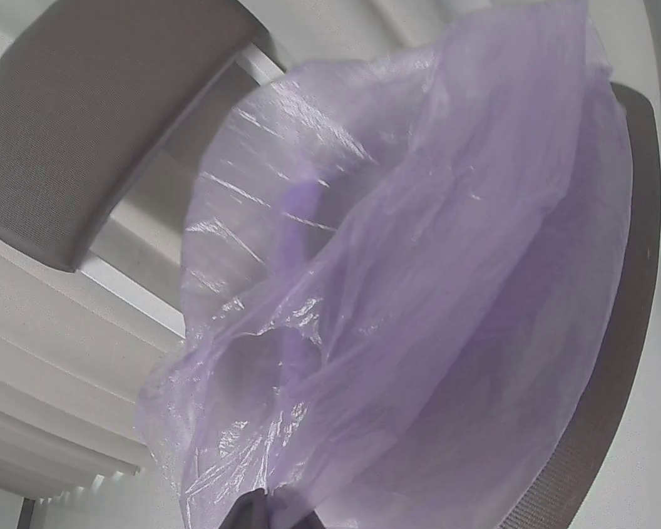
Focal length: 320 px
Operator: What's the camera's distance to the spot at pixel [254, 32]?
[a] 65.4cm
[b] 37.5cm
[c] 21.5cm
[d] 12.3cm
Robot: [b] 37.5cm
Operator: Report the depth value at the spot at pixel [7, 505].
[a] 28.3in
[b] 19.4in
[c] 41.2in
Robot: [c] 41.2in
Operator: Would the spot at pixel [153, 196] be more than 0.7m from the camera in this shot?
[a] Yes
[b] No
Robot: [b] No
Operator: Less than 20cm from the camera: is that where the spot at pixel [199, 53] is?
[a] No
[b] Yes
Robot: [a] No
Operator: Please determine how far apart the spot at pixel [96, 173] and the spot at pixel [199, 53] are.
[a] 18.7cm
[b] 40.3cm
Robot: [a] 18.7cm
